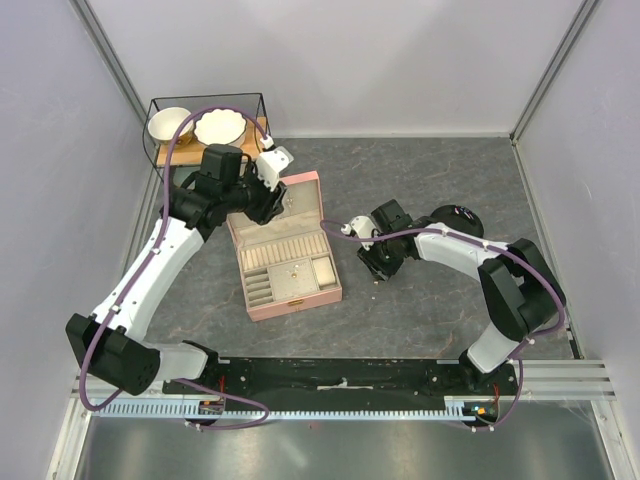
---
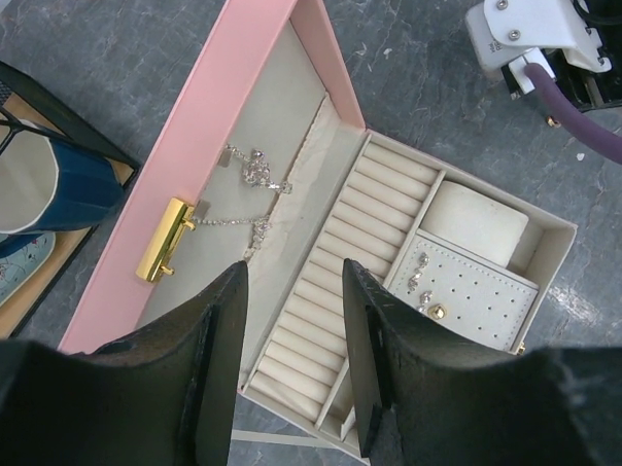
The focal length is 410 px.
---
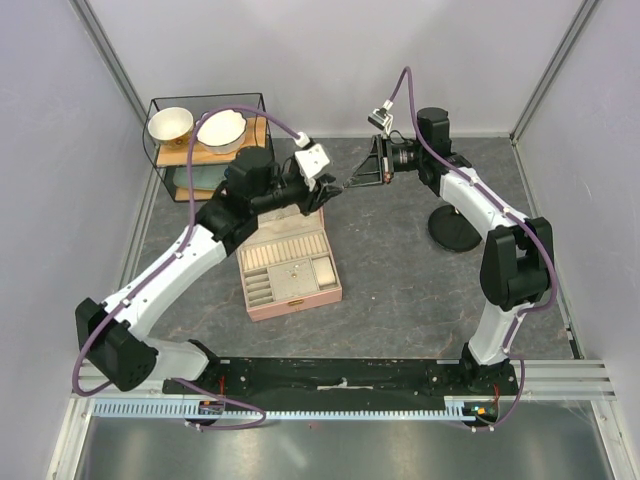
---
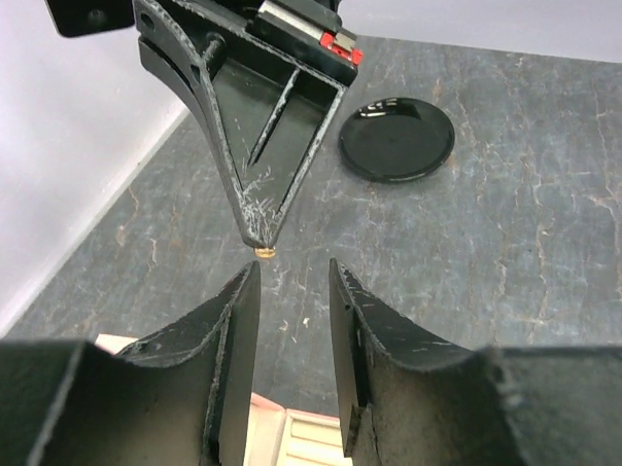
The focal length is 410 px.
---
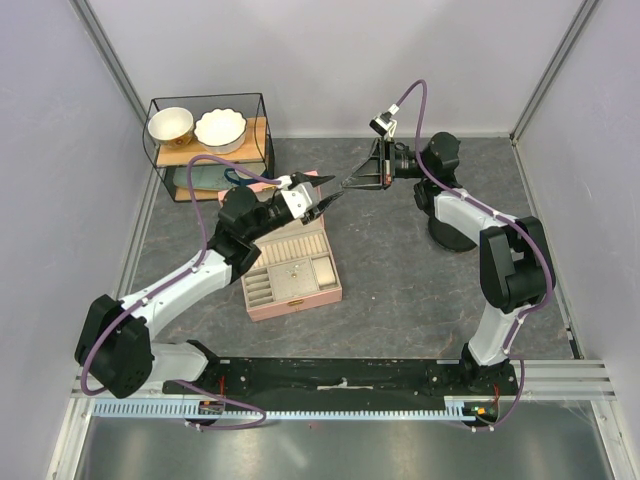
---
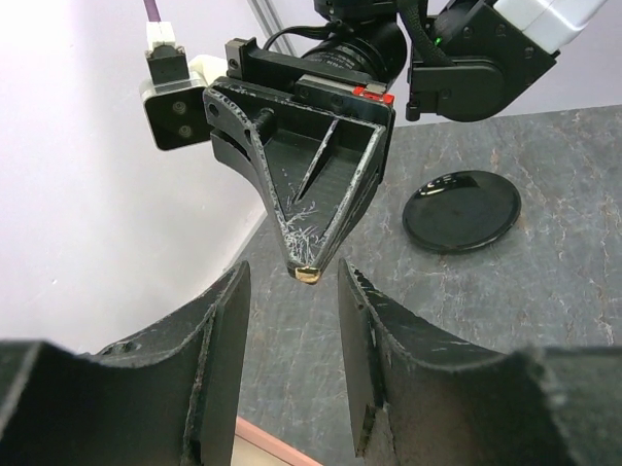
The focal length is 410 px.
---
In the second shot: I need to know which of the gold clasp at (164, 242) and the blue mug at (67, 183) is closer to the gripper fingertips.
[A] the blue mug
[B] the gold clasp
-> [B]
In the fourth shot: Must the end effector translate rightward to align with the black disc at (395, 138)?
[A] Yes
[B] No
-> [A]
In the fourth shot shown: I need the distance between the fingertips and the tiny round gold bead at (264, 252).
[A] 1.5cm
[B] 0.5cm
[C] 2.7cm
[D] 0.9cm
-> [C]
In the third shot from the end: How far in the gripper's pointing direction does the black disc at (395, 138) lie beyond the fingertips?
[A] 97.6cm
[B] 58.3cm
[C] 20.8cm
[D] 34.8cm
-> [D]
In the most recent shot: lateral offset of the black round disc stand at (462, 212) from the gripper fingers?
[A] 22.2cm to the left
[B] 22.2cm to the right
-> [B]
